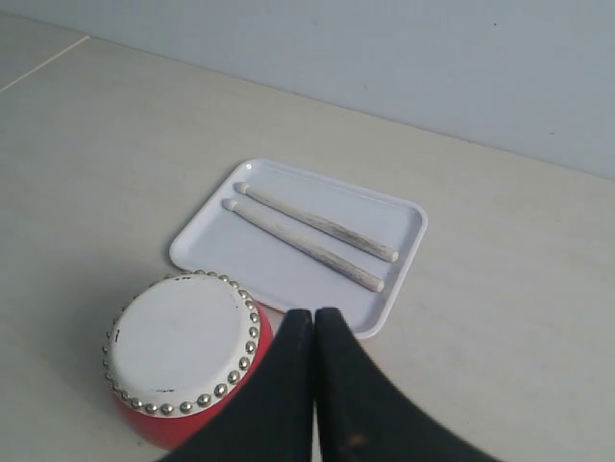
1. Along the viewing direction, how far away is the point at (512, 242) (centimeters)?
53.9
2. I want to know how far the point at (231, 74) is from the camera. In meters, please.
0.819
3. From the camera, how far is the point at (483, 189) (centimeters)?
59.8
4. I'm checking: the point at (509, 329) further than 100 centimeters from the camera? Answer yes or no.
No
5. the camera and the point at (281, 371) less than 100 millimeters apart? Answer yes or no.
Yes
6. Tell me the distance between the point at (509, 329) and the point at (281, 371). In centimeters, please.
44.2
